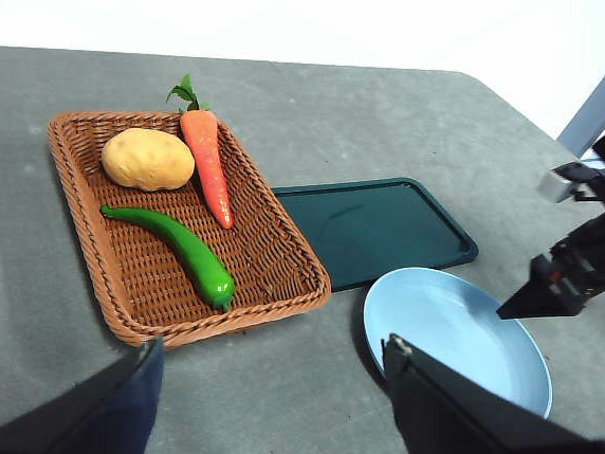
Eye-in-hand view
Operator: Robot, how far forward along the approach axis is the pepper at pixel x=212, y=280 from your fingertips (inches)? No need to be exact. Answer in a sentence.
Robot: The along-axis distance from the fingertips to the pepper at pixel x=212, y=280 works out to 11 inches.
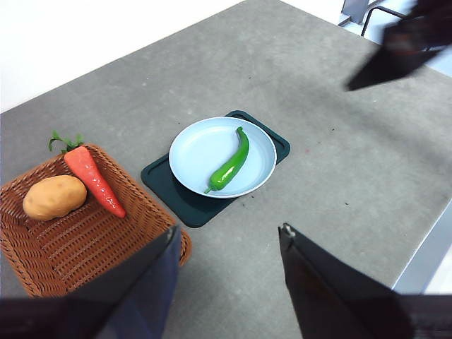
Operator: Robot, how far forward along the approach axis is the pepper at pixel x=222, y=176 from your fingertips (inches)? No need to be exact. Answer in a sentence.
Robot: The along-axis distance from the fingertips to the pepper at pixel x=222, y=176 works out to 17 inches.
